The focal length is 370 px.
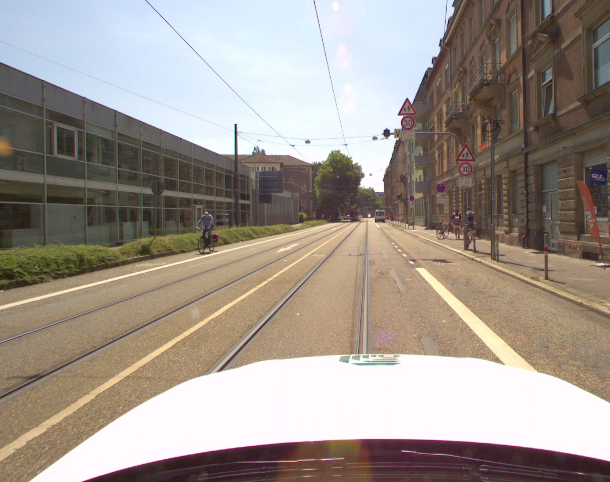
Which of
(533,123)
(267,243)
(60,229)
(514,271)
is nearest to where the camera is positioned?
(514,271)

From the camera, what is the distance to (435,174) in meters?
33.6

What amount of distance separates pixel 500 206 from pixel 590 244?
820 cm

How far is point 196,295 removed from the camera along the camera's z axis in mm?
7799

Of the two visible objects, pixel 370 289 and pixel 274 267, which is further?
pixel 274 267

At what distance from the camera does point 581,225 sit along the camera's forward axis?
34.3 feet

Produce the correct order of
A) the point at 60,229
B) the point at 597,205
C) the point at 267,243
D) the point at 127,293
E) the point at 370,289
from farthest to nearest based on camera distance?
the point at 267,243
the point at 60,229
the point at 597,205
the point at 127,293
the point at 370,289

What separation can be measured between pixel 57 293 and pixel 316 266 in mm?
6191

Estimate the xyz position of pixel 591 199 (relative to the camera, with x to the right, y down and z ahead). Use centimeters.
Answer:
(777, -108, 889)

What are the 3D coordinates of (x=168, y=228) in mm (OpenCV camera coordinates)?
(-9362, -995, 28383)

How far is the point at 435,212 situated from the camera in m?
35.2

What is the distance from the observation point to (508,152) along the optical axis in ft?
51.1

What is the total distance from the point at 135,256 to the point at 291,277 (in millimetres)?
8126

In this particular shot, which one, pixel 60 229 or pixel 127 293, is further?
pixel 60 229

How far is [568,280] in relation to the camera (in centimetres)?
741

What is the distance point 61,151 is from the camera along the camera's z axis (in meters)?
19.2

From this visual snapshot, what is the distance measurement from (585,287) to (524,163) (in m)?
9.04

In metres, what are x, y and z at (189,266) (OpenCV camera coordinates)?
(-3.51, 0.78, 12.70)

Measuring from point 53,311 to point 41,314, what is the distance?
0.29 m

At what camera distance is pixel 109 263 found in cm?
1298

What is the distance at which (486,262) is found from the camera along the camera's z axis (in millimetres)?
11041

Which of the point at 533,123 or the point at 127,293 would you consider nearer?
the point at 127,293

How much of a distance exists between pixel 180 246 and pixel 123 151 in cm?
1400
